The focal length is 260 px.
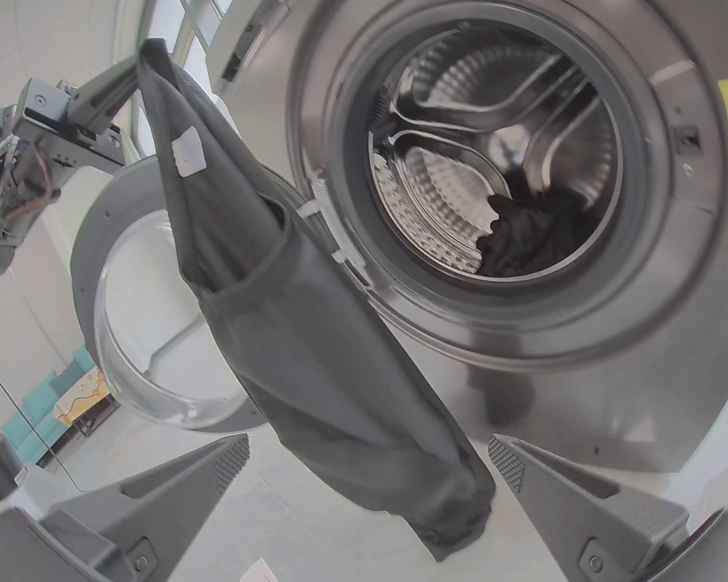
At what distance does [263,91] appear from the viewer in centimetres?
27.9

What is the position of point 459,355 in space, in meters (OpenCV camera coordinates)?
(0.134, 0.090, 0.340)

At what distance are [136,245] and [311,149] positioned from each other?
0.855ft

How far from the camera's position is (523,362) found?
0.277 metres

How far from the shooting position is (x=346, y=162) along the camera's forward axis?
29.1 centimetres

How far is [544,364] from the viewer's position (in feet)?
0.846

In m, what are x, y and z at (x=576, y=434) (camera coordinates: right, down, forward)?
(0.301, 0.197, 0.266)

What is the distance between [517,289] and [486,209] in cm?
24.4

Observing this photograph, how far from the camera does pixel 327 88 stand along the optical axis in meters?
0.242

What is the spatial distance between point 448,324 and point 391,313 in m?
0.091

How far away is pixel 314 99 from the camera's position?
0.258 m

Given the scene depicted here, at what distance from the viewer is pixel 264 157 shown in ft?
1.161

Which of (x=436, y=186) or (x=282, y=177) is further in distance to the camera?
(x=436, y=186)

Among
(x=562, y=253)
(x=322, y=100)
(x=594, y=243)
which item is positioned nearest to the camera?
(x=594, y=243)

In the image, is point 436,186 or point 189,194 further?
point 436,186

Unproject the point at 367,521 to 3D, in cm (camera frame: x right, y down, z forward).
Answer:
(0.6, 43.1, 37.6)

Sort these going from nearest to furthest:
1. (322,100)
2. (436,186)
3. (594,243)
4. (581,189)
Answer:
1. (594,243)
2. (322,100)
3. (581,189)
4. (436,186)

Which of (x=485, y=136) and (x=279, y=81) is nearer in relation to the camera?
(x=279, y=81)

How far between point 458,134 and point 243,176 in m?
0.453

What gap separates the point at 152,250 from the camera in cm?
27.5

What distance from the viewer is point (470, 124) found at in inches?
15.88

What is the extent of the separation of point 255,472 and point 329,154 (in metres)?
0.770

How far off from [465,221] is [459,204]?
3.7cm
